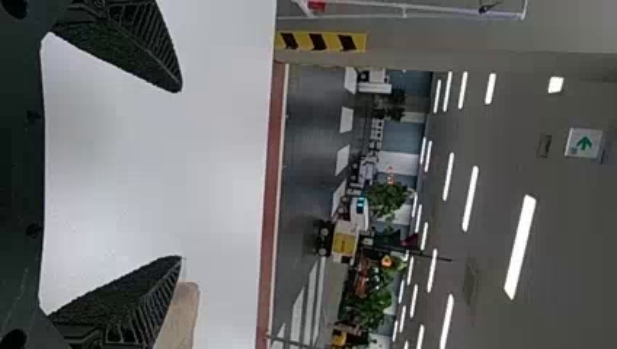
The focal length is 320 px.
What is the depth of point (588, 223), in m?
2.543
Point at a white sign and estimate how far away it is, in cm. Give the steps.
Pixel: (595, 134)
Endpoints: (583, 158), (585, 129)
Size in pixels = √((585 − 583)² + (158 − 129)²) = 29 px
True size ≈ 22.9 cm
Depth = focal length × true size ÷ size in pixels = 320 × 22.9 ÷ 29 = 252.7 cm
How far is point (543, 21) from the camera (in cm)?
165.6
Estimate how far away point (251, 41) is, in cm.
43.5
